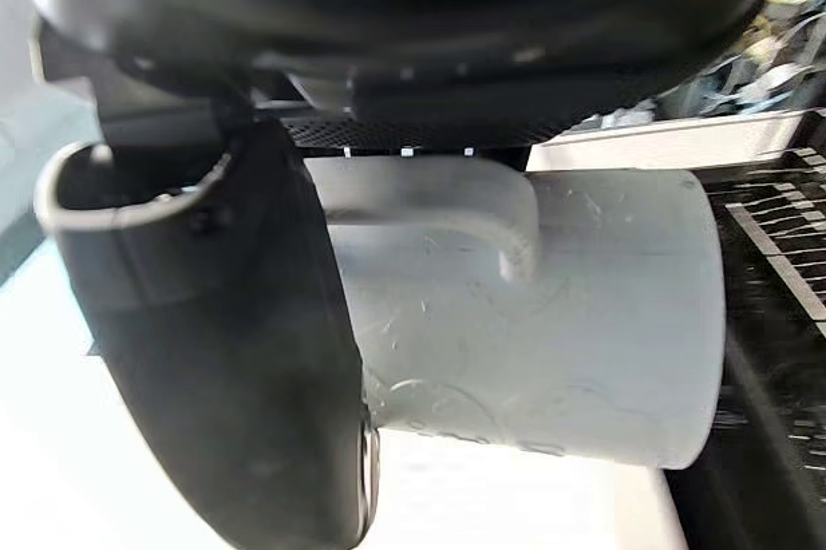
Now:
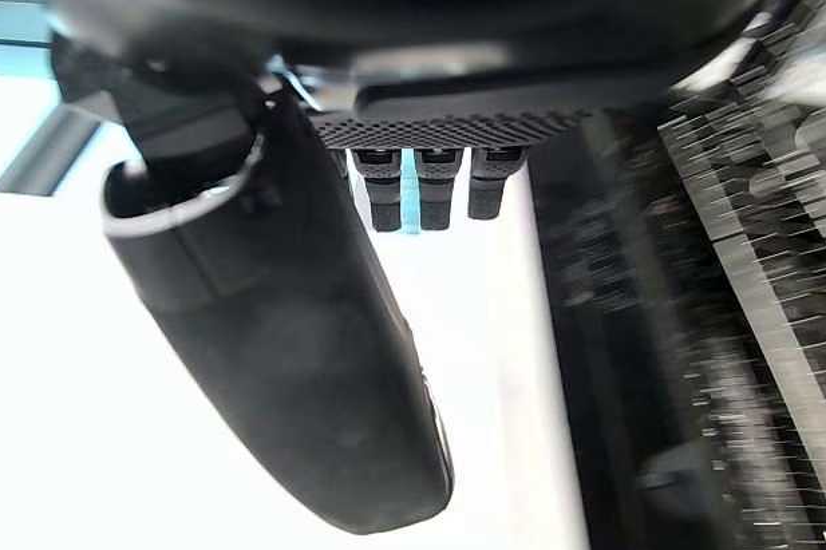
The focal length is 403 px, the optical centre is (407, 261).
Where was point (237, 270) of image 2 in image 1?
on the gripper
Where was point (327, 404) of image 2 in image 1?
on the gripper
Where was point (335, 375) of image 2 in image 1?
on the gripper
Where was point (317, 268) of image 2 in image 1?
on the gripper
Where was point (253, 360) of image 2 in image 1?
on the gripper
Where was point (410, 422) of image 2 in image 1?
on the gripper
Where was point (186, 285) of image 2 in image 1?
on the gripper
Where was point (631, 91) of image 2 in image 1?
on the gripper
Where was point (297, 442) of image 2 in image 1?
on the gripper
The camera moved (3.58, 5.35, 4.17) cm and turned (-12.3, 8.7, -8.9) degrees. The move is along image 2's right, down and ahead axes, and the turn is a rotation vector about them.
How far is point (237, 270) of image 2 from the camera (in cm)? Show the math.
In image 1: it moves with the camera, so can't triangulate
Depth ≈ 5.5 cm
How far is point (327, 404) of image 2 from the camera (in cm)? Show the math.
In image 1: it moves with the camera, so can't triangulate
Depth ≈ 6.9 cm
